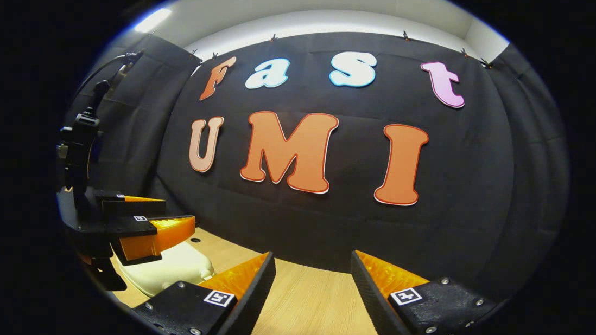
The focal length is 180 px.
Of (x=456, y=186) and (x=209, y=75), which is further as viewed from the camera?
(x=209, y=75)

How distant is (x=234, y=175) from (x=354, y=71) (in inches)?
26.62

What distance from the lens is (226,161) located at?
2.352 ft

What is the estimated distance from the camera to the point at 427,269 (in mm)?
404

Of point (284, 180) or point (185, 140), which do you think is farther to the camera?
point (185, 140)

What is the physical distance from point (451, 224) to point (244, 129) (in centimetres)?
90.1

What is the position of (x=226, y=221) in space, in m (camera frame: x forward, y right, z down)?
(0.723, -0.340, 0.278)

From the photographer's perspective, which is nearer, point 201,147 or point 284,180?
point 284,180

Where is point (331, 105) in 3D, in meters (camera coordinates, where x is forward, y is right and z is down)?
(0.561, 0.114, -0.247)

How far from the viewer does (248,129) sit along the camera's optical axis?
687 millimetres

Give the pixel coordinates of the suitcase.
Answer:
[173,268]

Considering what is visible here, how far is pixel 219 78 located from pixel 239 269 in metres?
1.158

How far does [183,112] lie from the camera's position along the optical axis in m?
0.981

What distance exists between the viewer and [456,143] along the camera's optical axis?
0.387 m

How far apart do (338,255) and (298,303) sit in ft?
0.844

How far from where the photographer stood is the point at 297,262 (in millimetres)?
618

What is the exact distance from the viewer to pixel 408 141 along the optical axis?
0.457 metres

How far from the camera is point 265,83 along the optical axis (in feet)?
2.316
